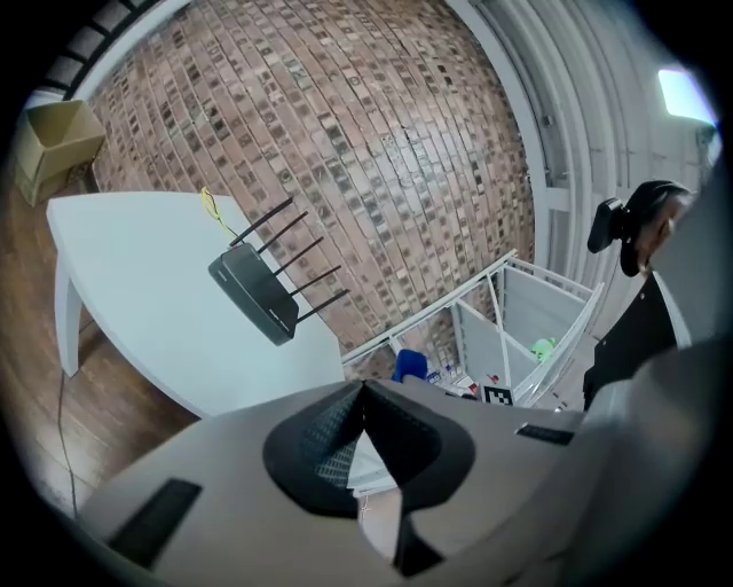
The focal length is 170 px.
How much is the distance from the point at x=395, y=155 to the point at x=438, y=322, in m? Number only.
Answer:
0.974
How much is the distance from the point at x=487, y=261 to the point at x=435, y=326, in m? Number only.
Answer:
0.546
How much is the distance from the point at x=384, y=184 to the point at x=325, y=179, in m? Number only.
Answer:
0.242
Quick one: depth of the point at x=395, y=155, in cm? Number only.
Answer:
61.6
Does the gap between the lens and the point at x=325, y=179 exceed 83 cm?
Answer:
No.
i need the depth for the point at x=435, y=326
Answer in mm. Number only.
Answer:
1086
